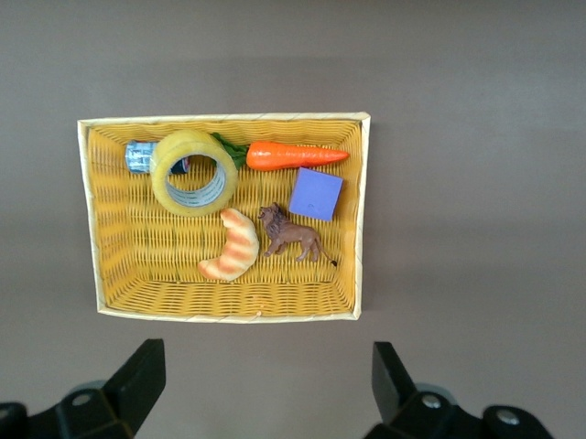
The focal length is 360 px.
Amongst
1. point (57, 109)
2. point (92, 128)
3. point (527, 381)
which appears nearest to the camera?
point (92, 128)

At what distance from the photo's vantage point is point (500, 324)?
0.58 m

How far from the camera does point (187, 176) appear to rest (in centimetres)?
53.5

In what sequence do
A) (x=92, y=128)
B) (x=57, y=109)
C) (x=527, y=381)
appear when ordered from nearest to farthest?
(x=92, y=128) → (x=57, y=109) → (x=527, y=381)

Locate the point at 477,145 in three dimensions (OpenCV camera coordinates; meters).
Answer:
(0.276, -0.114, 0.533)

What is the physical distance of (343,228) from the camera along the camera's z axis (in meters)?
0.53

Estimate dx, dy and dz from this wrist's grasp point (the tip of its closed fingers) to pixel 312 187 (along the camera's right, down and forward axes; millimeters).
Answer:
(34, -106, 319)

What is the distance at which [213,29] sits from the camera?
50.8cm

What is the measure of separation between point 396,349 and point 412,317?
62 mm

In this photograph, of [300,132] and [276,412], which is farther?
[276,412]

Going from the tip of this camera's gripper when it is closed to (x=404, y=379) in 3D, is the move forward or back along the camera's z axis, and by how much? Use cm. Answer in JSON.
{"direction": "back", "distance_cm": 4.6}

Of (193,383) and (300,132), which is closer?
(300,132)

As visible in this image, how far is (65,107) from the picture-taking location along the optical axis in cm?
53.0

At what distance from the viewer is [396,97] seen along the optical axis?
52.2 cm

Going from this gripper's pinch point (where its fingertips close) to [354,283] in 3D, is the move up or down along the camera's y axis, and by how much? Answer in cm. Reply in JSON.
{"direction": "down", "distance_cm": 3.0}

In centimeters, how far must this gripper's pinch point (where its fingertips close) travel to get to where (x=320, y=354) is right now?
46.5

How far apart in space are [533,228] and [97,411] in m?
0.63

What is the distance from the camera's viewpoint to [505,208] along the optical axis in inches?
21.62

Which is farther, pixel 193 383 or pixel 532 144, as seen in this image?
pixel 193 383

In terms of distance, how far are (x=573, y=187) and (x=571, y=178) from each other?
0.01 meters

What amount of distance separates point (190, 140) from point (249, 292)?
9.69 inches

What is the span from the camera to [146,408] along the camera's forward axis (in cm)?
13.2

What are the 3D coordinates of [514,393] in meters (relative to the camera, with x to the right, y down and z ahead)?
(0.377, 0.298, 0.604)

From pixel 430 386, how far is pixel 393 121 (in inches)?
17.64

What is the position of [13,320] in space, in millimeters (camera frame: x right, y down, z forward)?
(-474, 168, 590)

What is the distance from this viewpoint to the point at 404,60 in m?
0.51

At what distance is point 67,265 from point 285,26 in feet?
1.66
